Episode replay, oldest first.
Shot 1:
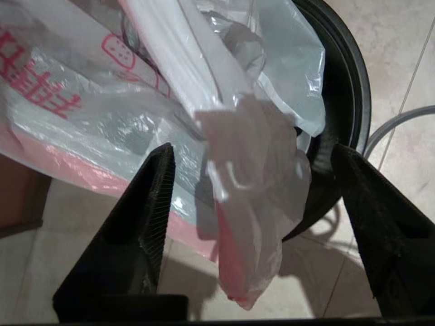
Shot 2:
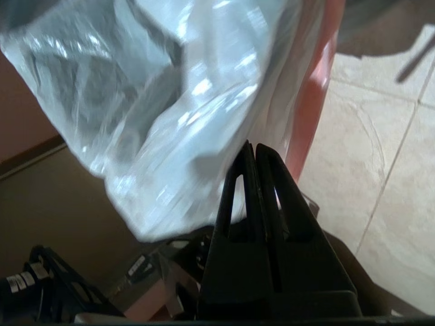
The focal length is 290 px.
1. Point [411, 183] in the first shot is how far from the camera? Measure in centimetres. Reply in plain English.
Point [411, 183] in the first shot sits about 45.4 centimetres away.
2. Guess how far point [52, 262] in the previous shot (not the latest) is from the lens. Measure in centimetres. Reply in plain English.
The depth is 64.7 centimetres.
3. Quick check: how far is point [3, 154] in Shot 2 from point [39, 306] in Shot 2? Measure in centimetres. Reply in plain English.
Straight line: 31.0 centimetres.
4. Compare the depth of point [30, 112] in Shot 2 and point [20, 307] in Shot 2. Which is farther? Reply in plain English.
That would be point [30, 112] in Shot 2.
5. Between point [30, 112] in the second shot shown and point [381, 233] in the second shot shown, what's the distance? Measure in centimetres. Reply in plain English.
They're about 71.5 centimetres apart.
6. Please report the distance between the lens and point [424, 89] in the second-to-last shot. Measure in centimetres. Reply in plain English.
Maybe 44.8 centimetres.
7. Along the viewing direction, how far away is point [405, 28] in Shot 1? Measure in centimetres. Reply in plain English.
45.4 centimetres.
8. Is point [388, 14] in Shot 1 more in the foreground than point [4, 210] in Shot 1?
yes
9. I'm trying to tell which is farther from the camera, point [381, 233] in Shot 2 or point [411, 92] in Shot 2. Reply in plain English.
Probably point [381, 233] in Shot 2.
